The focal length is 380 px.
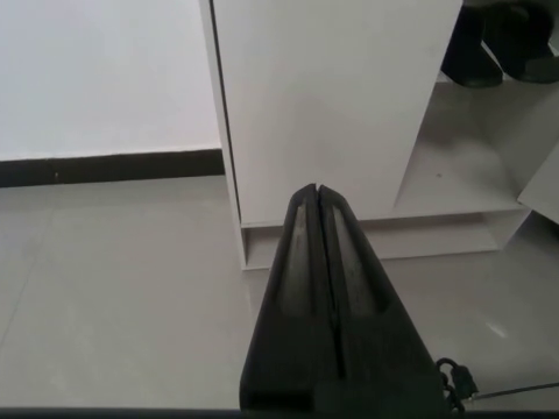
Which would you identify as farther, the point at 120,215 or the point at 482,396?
the point at 120,215

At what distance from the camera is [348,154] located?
0.438m

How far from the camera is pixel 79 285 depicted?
0.594 m

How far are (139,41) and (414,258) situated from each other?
1.773 feet

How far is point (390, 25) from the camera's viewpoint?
0.329 m

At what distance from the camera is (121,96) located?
1.982ft

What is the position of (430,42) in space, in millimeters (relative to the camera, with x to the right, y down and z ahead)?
(138, -153, 343)

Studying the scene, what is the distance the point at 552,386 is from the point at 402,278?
244 mm

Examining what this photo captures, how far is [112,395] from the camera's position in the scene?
497 mm

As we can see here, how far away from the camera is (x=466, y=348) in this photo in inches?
21.15

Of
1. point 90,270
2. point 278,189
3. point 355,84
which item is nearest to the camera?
point 355,84

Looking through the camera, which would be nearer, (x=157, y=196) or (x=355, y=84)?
(x=355, y=84)

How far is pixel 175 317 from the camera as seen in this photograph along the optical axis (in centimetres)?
56.4

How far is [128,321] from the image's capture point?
0.559 m

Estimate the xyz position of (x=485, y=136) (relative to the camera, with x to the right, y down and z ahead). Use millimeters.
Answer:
(342, -121, 622)

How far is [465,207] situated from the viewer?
54.0 cm

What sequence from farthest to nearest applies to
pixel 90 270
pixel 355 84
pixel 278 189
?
1. pixel 90 270
2. pixel 278 189
3. pixel 355 84

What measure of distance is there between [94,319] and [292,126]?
0.415 m

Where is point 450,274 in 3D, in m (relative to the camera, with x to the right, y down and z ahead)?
(0.280, 0.106, 0.613)

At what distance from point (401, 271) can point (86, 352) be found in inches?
19.19

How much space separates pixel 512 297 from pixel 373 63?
1.501ft

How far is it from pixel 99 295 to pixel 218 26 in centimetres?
45.2

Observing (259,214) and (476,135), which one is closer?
(259,214)
